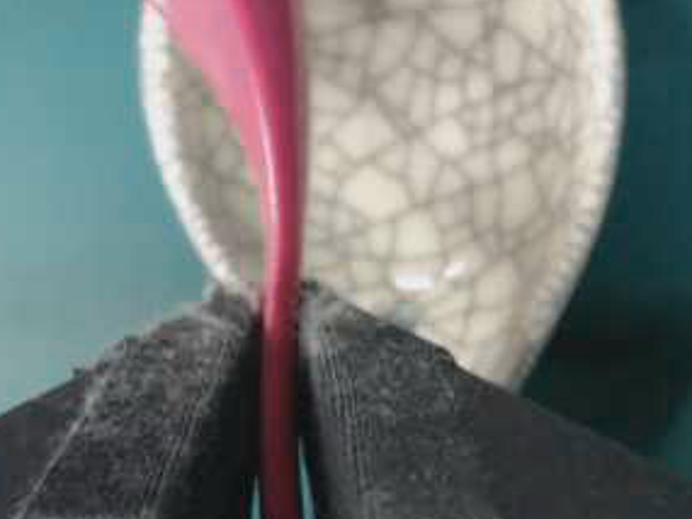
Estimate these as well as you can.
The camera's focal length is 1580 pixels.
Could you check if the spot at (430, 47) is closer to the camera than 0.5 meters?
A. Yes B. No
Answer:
A
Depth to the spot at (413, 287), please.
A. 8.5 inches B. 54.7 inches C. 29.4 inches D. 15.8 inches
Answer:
A
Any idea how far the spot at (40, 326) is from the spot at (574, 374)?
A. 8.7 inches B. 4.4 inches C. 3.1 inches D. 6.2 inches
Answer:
C
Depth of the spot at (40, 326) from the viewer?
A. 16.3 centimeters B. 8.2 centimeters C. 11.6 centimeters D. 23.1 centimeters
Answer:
D
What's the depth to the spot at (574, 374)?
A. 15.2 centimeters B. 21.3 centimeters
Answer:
B
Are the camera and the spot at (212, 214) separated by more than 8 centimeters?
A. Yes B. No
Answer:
A
